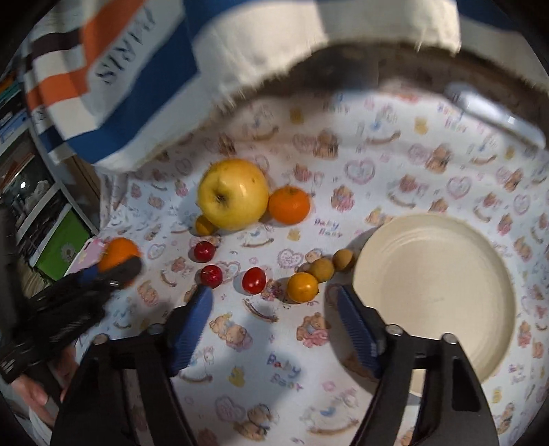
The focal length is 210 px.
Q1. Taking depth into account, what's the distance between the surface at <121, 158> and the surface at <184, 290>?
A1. About 21.0 centimeters

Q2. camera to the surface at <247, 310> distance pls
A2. About 19.5 centimeters

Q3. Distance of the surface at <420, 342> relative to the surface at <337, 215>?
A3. About 20.7 centimeters

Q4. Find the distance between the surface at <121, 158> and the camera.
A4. About 23.2 centimeters

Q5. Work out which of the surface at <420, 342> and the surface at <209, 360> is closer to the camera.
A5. The surface at <420, 342>

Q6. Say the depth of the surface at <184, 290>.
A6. About 22.5 centimeters

